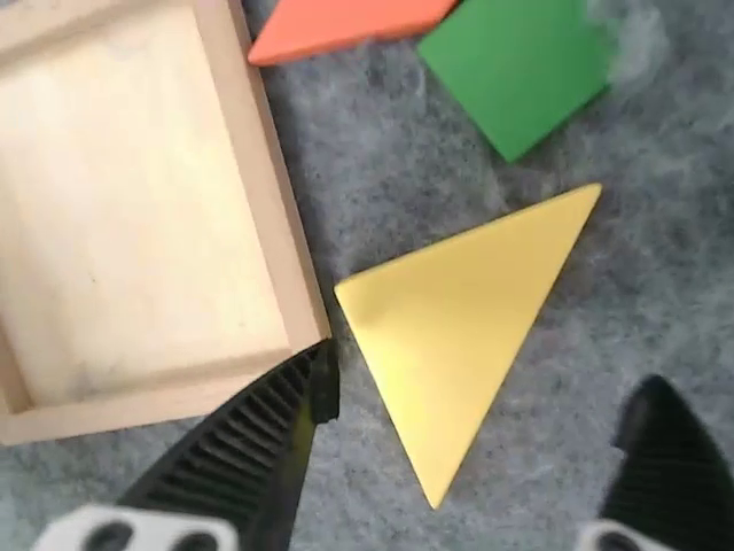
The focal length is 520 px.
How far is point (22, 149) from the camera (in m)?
0.155
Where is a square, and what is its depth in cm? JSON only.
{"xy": [515, 69], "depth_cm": 11.7}
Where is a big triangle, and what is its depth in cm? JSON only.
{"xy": [459, 332], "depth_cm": 13.2}
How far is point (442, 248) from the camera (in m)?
0.127
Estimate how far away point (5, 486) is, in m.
0.190
